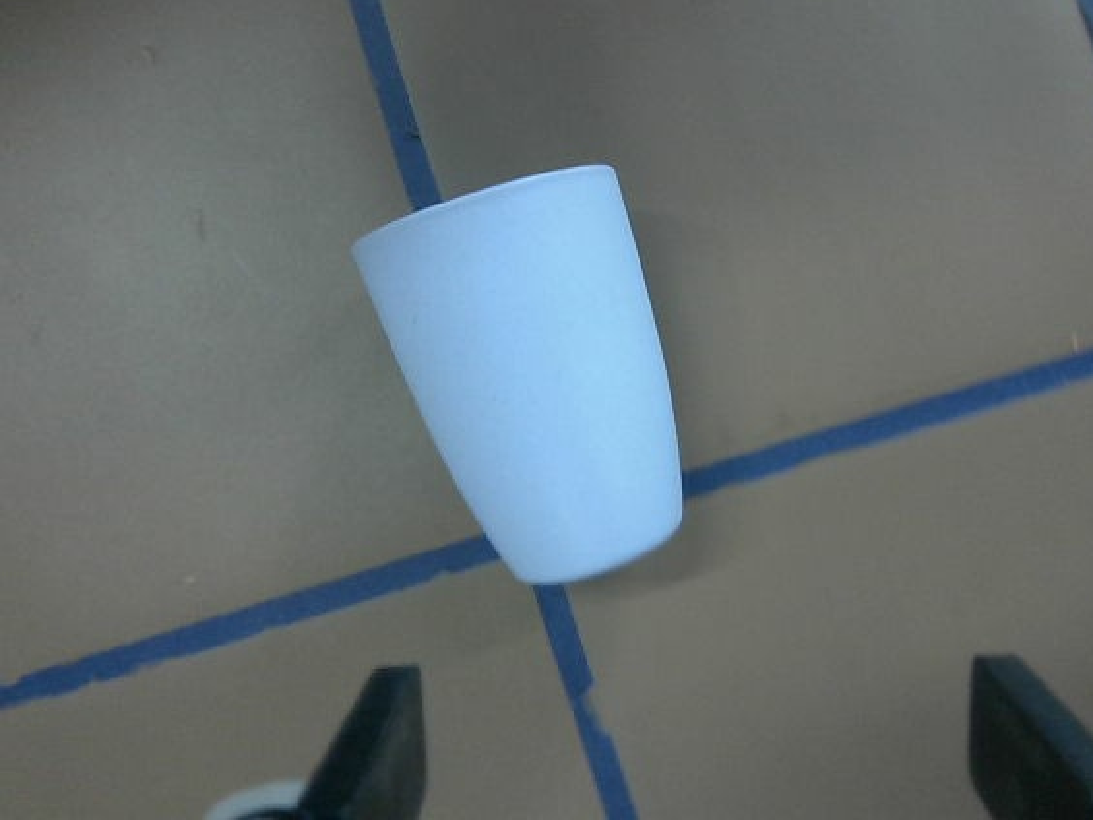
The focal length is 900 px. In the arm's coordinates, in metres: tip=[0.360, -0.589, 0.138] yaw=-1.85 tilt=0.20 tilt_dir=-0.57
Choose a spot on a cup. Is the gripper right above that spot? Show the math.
Cup: pixel (506, 287)
Spot straight below the gripper: (641, 569)
Gap right in the image: about -0.037 m
Gap up in the image: about 0.083 m
Image right, in the arm's axes = (cos(yaw), sin(yaw)) = (cos(-1.85), sin(-1.85)) = (-0.276, -0.961)
Image up, in the arm's axes = (-sin(yaw), cos(yaw)) = (0.961, -0.276)
Move = gap right * image right + gap up * image up = -0.037 * (-0.276, -0.961) + 0.083 * (0.961, -0.276) = (0.090, 0.013) m
Target = tip + move = (0.360, -0.589) + (0.090, 0.013) = (0.450, -0.576) m
Length of the move = sqrt(0.090^2 + 0.013^2) = 0.091 m
Lined up (within 0.02 m)? 0.091 >= 0.02, so no
